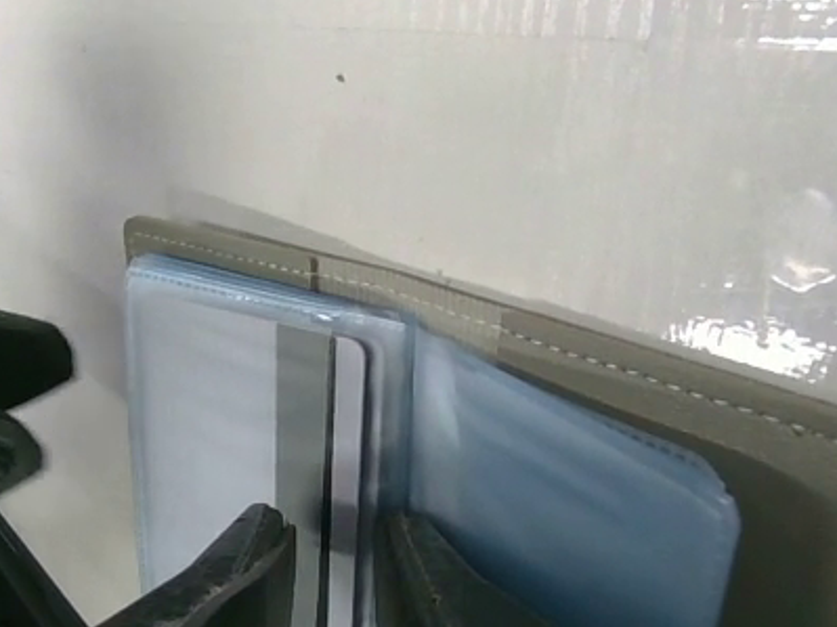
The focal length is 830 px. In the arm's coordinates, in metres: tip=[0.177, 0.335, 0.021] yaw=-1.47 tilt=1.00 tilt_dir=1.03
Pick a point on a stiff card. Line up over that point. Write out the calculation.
Stiff card: pixel (347, 430)
Going straight down, the gripper lands at: (341, 524)
Gap right in the image ≈ 0.002 m
Gap up in the image ≈ 0.018 m
Image right, in the arm's axes = (cos(yaw), sin(yaw)) = (cos(-1.47), sin(-1.47)) = (0.101, -0.995)
Image up, in the arm's axes = (-sin(yaw), cos(yaw)) = (0.995, 0.101)
Move = gap right · image right + gap up · image up = 0.002 · (0.101, -0.995) + 0.018 · (0.995, 0.101) = (0.018, 0.000) m
New position = tip + move = (0.177, 0.335) + (0.018, 0.000) = (0.195, 0.335) m
Length of the move = √(0.018² + 0.000²) = 0.018 m
Lined up before moving (within 0.02 m)? 0.018 < 0.02, so yes
